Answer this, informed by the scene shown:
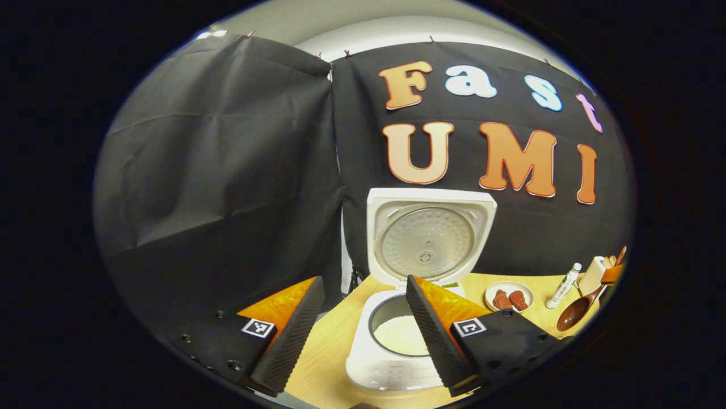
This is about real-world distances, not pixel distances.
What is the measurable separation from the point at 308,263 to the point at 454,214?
0.811 meters

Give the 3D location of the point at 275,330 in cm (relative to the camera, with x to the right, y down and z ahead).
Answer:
(-4.3, 7.0, 6.2)

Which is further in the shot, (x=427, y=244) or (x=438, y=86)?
(x=438, y=86)

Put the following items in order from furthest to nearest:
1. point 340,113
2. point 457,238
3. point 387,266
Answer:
point 340,113 > point 387,266 > point 457,238

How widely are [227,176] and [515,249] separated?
1.134 meters

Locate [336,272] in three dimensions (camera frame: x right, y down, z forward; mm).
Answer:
(-184, 512, 1144)

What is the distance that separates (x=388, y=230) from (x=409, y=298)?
0.672 feet

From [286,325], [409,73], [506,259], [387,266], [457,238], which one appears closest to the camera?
[286,325]

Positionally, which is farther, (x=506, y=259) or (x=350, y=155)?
(x=350, y=155)

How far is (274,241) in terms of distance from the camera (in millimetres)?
681

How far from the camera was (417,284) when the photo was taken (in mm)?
126

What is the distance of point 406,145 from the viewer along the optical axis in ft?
2.633

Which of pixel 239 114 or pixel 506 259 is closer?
pixel 239 114

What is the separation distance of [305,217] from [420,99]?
858 millimetres

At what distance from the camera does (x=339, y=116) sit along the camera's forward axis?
964 mm

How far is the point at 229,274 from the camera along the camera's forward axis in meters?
0.491

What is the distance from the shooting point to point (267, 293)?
2.083 feet

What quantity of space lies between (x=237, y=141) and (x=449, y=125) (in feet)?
2.777

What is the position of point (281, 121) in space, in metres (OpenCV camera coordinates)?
(-0.358, -0.420, 0.653)

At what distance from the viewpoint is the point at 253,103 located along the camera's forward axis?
525mm

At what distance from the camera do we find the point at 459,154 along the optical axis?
0.654 m

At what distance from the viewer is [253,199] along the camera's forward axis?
1.910ft

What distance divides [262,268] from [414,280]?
70.7 cm
